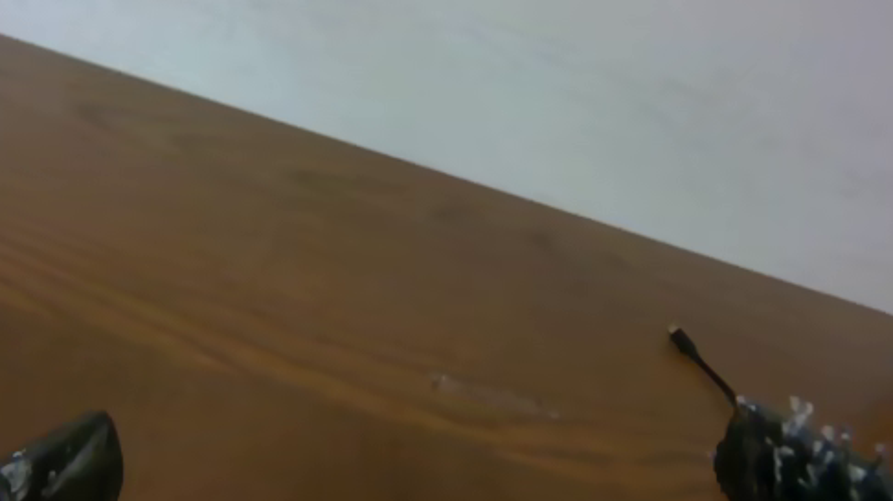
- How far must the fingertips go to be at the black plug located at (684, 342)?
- 430 millimetres.
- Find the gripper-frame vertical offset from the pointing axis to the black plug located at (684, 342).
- Down: 187 millimetres.
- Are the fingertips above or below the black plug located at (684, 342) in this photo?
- Below.
